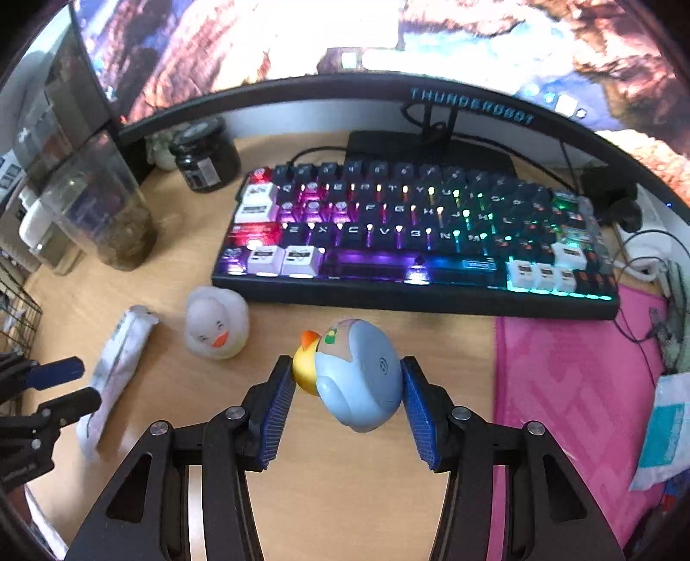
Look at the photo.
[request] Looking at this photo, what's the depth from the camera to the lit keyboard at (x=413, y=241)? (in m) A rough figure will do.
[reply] Approx. 0.15 m.
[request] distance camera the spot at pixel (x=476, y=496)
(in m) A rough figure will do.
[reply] Approx. 0.04 m.
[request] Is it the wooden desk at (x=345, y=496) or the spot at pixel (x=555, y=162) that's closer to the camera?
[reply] The wooden desk at (x=345, y=496).
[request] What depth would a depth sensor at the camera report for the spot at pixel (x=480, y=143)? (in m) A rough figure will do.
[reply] Approx. 0.25 m.
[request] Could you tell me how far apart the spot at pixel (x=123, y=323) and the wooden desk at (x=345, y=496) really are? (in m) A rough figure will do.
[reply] Approx. 0.18 m.
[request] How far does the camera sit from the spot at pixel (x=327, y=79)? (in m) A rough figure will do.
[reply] Approx. 0.11 m.
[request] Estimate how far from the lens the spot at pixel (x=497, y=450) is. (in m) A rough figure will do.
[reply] Approx. 0.06 m.
